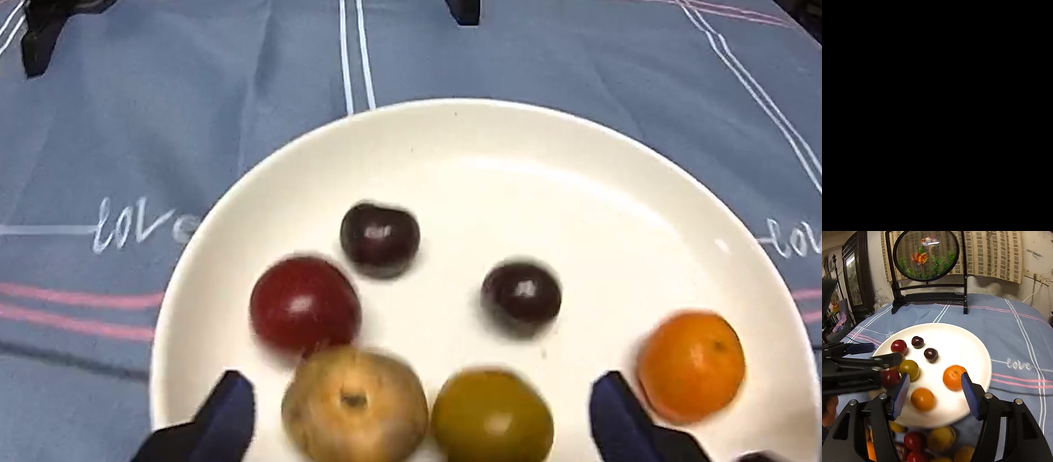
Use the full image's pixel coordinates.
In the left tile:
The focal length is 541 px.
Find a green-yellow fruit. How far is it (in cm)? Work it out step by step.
Position in the image: (491, 424)
Edge pixels: (431, 426), (554, 426)
Size in pixels = 554 - 431 = 123 px
Real size ≈ 3.7 cm
Distance from the camera = focal length · real size / size in pixels = 541 · 3.7 / 123 = 16.3 cm
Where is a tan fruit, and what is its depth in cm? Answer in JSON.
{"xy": [353, 410], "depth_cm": 15.4}
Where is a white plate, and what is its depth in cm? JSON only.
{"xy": [481, 151], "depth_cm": 25.6}
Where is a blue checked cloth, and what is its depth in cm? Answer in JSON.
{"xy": [68, 135], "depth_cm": 26.6}
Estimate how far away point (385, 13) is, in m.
0.388
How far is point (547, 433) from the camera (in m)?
0.153
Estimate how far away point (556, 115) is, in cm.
25.7
